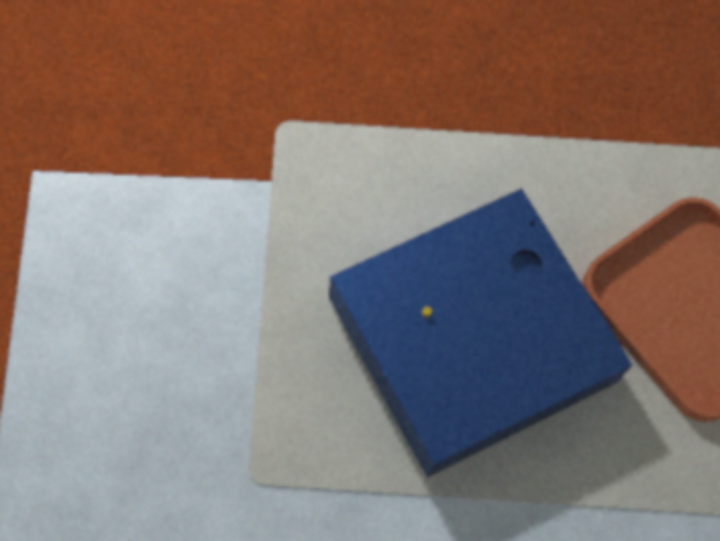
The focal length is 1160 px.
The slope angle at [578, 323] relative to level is 0°.
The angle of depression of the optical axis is 66°.
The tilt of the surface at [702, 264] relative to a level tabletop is 0°.
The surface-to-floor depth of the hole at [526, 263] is 10 mm.
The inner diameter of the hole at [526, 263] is 30 mm.
